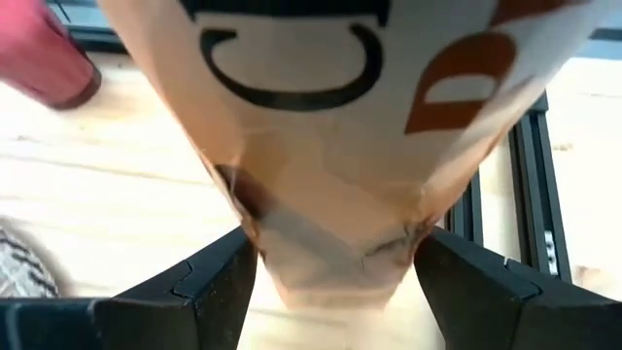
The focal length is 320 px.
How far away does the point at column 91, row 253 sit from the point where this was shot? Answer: That's 251 mm.
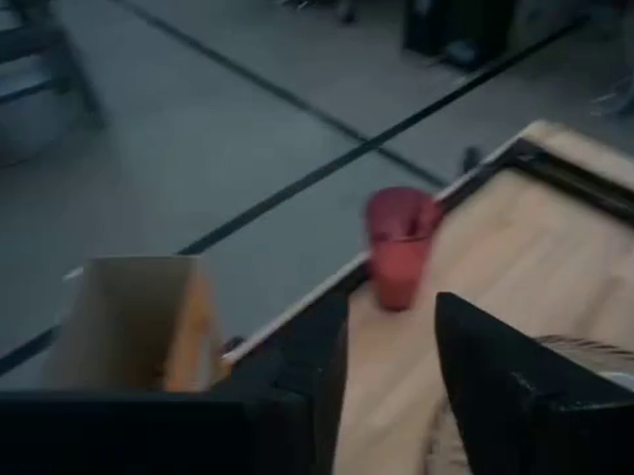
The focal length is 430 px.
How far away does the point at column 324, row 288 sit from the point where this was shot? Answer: That's 585 mm.
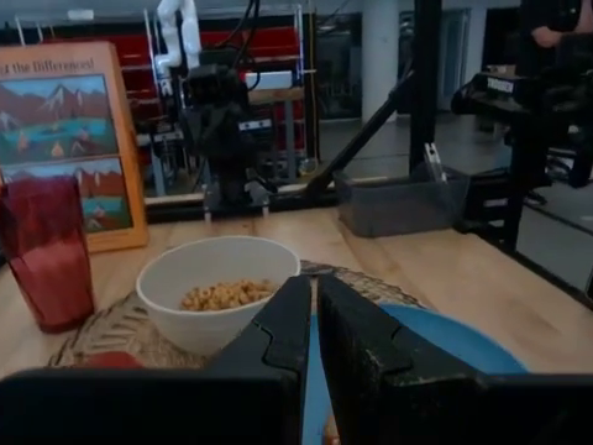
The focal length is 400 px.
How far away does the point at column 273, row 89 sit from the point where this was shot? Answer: That's 2742 mm.
